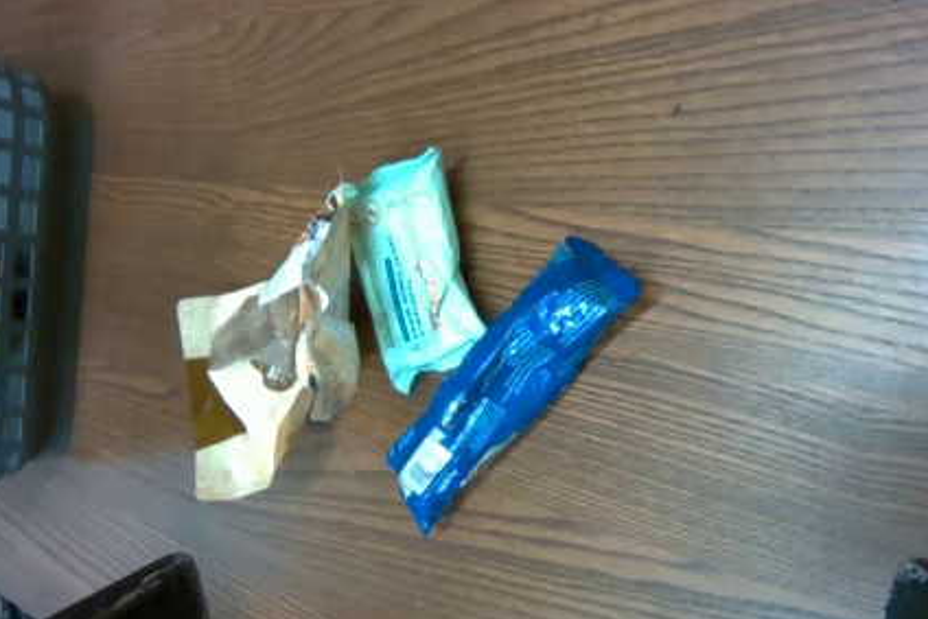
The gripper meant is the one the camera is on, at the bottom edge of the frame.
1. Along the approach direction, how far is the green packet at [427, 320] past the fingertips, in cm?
29.6 centimetres
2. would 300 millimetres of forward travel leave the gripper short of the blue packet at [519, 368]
no
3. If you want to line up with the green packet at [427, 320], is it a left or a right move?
left
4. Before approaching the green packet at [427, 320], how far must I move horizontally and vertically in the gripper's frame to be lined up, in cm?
6.6 centimetres left; 8.7 centimetres down
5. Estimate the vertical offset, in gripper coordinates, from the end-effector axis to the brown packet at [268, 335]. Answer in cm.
10.2 centimetres down
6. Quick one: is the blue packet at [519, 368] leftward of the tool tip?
yes
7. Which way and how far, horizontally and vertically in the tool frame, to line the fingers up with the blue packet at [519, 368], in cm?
1.2 centimetres left; 9.1 centimetres down
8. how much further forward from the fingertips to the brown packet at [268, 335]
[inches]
12.1 inches
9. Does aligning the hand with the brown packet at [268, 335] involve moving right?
no
